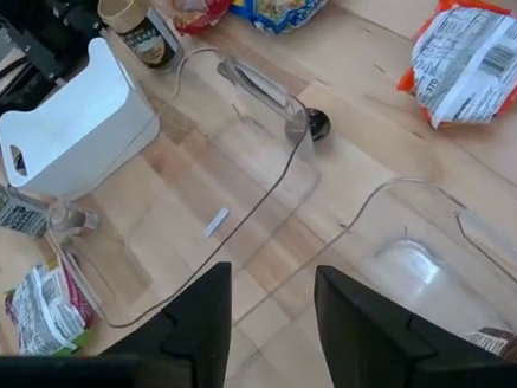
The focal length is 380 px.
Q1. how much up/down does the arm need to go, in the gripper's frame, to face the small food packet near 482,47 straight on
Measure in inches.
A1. up 3.0

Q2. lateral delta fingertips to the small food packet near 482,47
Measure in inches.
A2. right 8.3

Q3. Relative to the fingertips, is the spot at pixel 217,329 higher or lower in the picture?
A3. lower

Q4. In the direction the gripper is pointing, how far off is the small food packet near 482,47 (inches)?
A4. 11.2

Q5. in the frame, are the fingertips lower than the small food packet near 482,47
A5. yes

